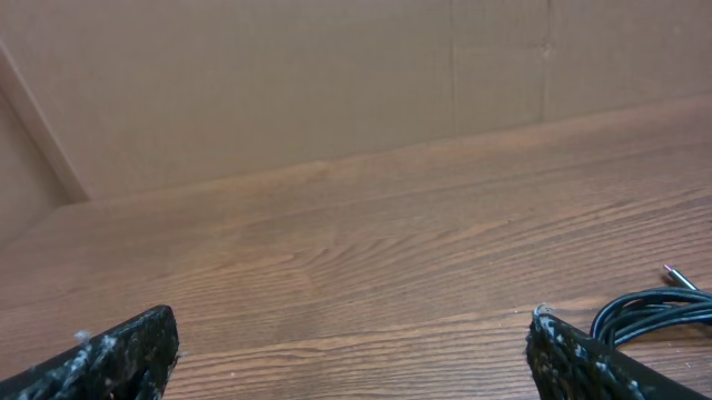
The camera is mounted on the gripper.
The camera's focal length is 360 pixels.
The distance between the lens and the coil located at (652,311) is 25 centimetres.
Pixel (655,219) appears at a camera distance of 35 centimetres.
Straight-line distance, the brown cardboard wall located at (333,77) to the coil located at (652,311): 48 centimetres.
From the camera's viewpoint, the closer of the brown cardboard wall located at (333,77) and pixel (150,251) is pixel (150,251).
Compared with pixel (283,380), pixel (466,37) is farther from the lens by 27 centimetres.
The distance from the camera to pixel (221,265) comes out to 41 centimetres.
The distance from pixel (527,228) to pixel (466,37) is 32 centimetres.
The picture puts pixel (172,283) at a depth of 40 centimetres.
